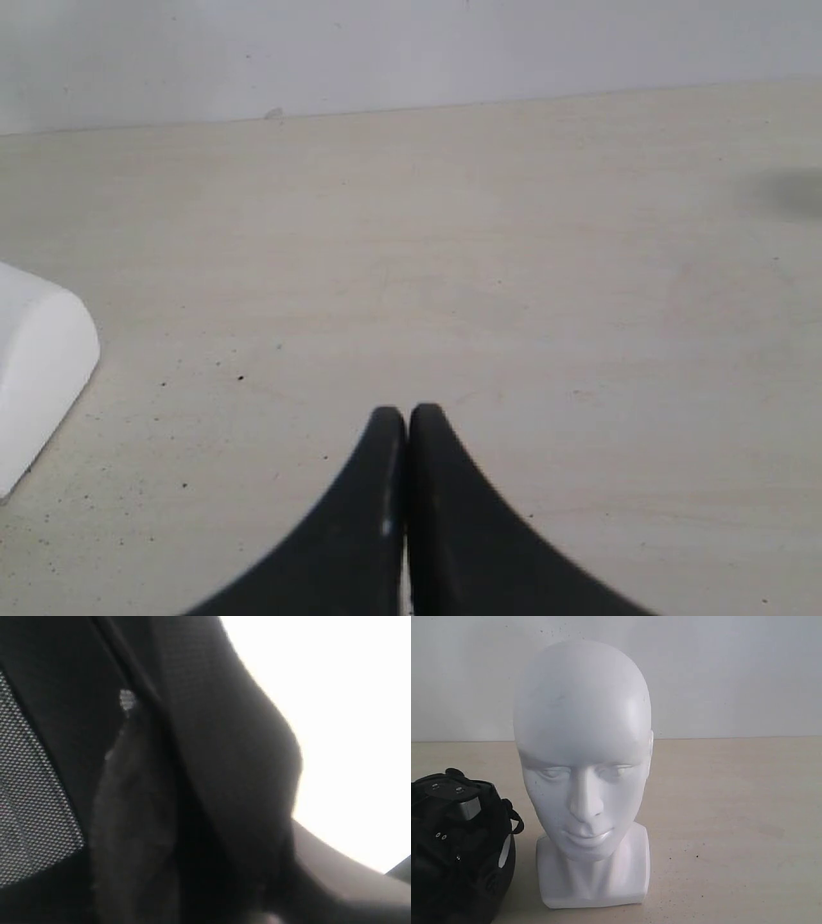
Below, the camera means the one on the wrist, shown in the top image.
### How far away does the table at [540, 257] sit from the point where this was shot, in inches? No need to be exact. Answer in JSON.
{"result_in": 17}

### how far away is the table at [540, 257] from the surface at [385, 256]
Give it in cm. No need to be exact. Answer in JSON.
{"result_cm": 11}

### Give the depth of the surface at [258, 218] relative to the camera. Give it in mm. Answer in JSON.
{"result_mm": 522}

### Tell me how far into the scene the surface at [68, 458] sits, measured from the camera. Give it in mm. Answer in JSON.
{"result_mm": 343}

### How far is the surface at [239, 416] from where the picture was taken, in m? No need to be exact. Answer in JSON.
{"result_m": 0.35}

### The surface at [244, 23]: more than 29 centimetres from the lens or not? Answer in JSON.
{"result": true}

